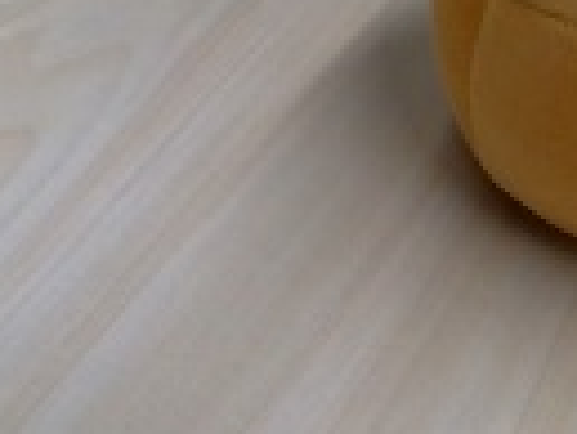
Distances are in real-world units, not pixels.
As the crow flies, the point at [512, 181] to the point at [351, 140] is 5 cm.
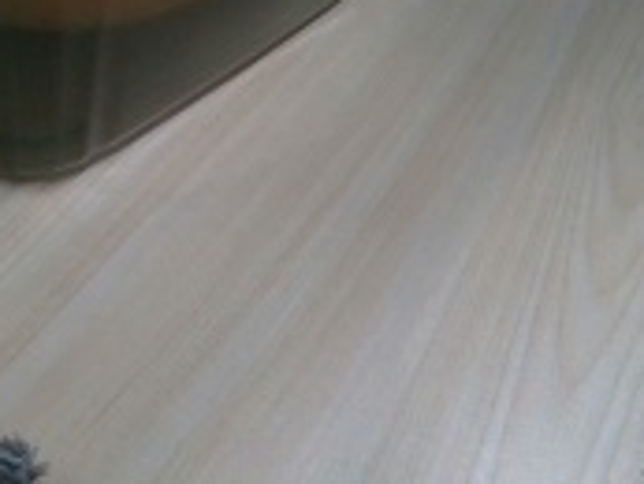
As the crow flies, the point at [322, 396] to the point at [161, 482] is 5 cm.
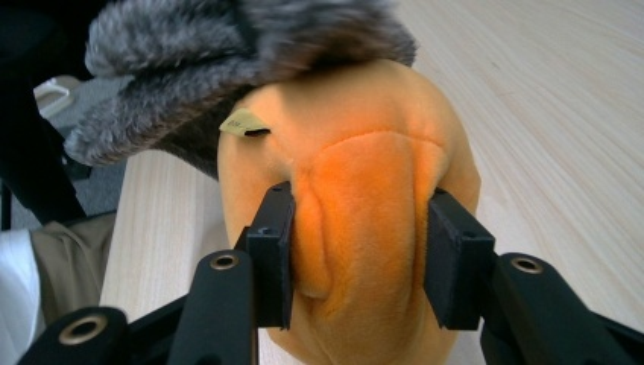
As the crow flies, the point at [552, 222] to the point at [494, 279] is 18 cm.
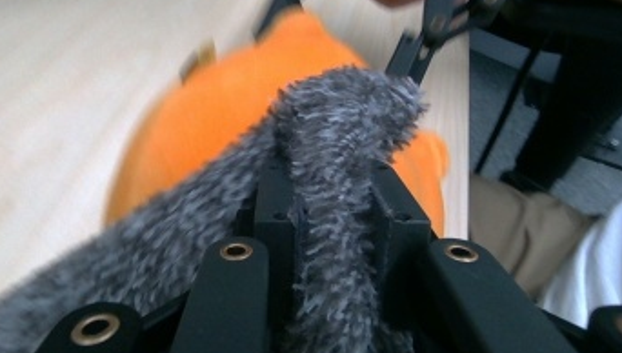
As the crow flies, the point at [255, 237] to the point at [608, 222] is 37 cm.
